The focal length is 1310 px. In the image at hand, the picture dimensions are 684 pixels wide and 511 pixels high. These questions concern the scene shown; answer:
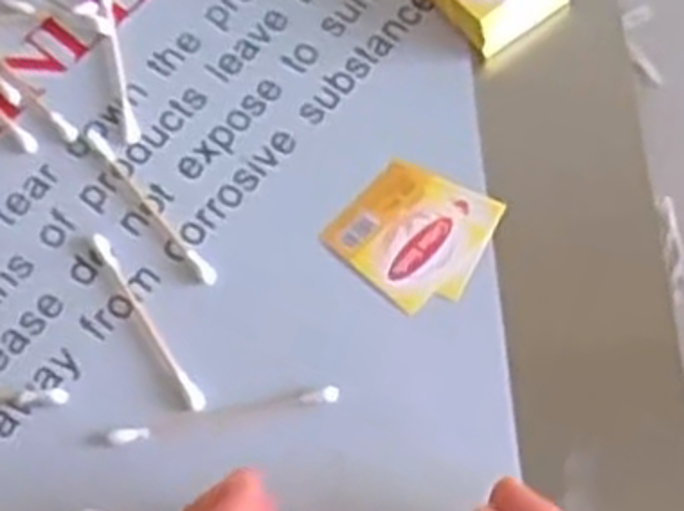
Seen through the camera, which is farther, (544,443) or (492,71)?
(492,71)

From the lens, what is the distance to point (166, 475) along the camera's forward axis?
1.358ft

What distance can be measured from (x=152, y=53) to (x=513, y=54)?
0.430 feet

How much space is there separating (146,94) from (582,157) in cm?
15.6

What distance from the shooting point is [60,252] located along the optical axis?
0.45 m

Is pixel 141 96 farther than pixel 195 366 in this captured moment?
Yes

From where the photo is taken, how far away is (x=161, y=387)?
426 millimetres

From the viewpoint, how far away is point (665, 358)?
16.17 inches

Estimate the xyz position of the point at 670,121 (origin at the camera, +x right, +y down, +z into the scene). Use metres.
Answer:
(0.246, -0.101, 0.968)

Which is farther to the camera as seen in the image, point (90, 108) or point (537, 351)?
point (90, 108)

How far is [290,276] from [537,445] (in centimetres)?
10.0

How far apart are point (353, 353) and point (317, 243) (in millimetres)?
42

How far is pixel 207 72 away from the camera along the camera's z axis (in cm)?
47.8

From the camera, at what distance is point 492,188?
44.6 centimetres

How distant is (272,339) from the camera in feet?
1.41

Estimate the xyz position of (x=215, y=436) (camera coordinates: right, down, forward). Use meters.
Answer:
(-0.040, 0.057, 0.418)

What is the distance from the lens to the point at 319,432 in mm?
416

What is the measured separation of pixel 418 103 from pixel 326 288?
0.08 m

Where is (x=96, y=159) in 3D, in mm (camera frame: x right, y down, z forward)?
(-86, -34, 466)

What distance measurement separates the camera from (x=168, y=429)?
42.0 cm

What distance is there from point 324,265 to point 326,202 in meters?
0.02
